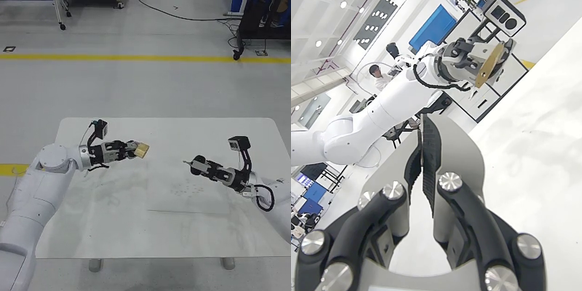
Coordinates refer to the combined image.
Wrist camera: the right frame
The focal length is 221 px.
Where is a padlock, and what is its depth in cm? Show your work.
Location: (488, 66)
Edges: (477, 87), (501, 44)
Size in pixels = √((501 - 477)² + (87 - 44)²) = 49 px
True size ≈ 5.8 cm
Distance from the camera = focal length · true size / size in pixels = 221 · 5.8 / 49 = 26.2 cm
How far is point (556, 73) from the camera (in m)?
0.493
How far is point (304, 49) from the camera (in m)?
5.728
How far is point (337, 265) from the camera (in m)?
0.063
